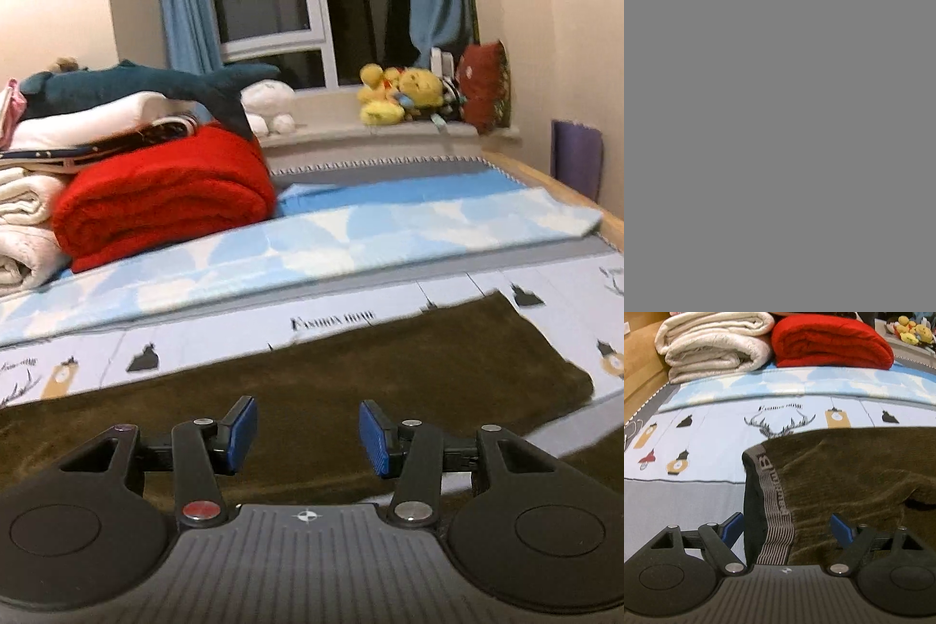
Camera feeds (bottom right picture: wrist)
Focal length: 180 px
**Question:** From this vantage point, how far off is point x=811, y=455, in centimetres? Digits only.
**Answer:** 33.2

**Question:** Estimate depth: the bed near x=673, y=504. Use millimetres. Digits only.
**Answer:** 305

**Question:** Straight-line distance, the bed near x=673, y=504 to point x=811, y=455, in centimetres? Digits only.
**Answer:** 29.2

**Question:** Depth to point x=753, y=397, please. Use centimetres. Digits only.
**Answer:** 54.8

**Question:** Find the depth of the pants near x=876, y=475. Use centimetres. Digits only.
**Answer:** 29.1

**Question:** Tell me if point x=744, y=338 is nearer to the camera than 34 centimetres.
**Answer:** nope

